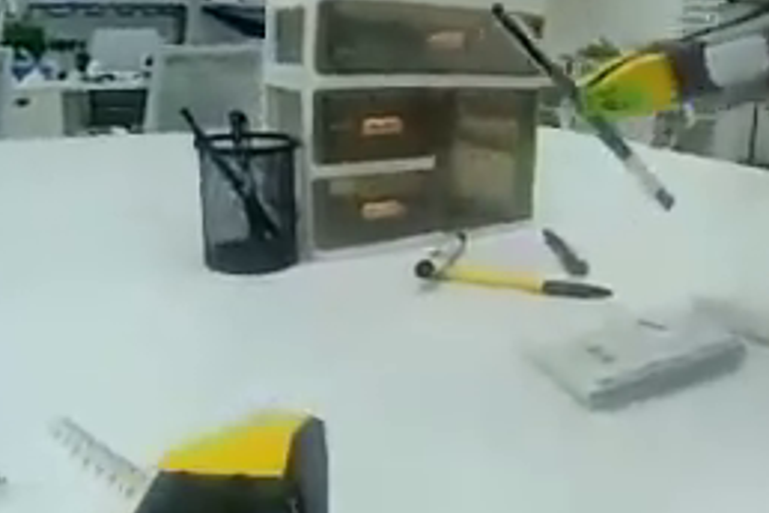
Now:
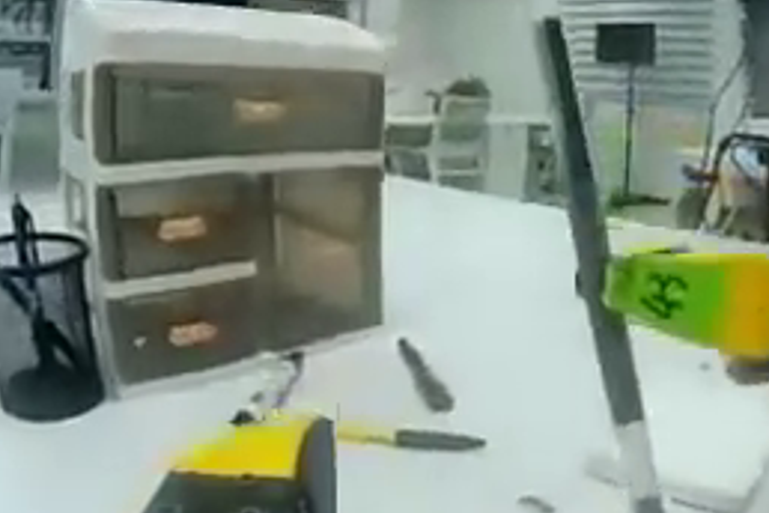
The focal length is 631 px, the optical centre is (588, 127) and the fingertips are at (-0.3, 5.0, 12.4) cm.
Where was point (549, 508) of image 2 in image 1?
[661, 327]
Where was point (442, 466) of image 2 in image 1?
[578, 305]
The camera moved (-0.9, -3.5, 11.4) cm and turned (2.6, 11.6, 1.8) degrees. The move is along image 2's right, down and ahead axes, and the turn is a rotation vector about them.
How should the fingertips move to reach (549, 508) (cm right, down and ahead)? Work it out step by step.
Match in image 1: (661, 327)
Lens distortion: too large to triangulate
Depth ≈ 24.7 cm
Right of the camera ≈ -1.7 cm
Down from the camera ≈ 17.2 cm
Offset = (right, down, depth) − fingertips = (-1.7, 17.2, 24.7) − (-0.3, 5.0, 12.4) = (-1.4, 12.2, 12.3) cm
Would closing now pinch that exact spot? no
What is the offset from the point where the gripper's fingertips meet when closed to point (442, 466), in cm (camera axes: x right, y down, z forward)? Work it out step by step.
Match in image 1: (578, 305)
Lens distortion: too large to triangulate
Depth ≈ 29.2 cm
Right of the camera ≈ -7.7 cm
Down from the camera ≈ 17.9 cm
Offset = (right, down, depth) − fingertips = (-7.7, 17.9, 29.2) − (-0.3, 5.0, 12.4) = (-7.4, 12.9, 16.8) cm
Would closing now pinch that exact spot? no
